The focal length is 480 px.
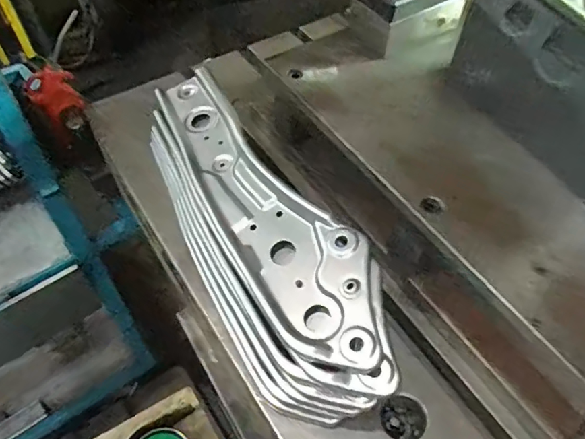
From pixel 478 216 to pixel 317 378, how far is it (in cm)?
23.6

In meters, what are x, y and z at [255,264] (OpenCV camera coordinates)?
(-0.036, 0.044, 0.464)

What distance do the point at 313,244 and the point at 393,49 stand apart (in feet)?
0.97

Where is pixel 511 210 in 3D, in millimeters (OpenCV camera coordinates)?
(225, -9, 491)

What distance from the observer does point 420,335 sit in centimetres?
52.9

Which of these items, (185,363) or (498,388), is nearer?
(498,388)

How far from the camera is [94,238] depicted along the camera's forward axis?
2.937 ft

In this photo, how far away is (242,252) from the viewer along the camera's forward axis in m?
0.48

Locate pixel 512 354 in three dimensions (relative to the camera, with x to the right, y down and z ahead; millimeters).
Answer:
(222, 136, 482)

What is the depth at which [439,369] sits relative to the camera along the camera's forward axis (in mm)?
515

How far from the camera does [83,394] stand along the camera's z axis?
51.73 inches

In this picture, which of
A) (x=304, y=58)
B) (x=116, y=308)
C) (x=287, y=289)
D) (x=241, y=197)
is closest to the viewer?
(x=287, y=289)

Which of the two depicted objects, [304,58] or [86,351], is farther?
[86,351]

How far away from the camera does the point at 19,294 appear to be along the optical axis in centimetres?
84.7

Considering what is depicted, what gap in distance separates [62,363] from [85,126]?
0.98 meters

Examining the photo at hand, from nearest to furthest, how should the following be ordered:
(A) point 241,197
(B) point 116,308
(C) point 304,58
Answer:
(A) point 241,197, (C) point 304,58, (B) point 116,308

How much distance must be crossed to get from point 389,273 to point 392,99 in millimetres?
202

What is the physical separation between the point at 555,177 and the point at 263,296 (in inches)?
12.73

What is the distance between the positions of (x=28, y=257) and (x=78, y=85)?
1.94 metres

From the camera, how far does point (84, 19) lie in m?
2.37

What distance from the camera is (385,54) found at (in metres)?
0.60

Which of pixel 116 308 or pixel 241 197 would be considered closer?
pixel 241 197

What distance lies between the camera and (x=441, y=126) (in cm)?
54.0
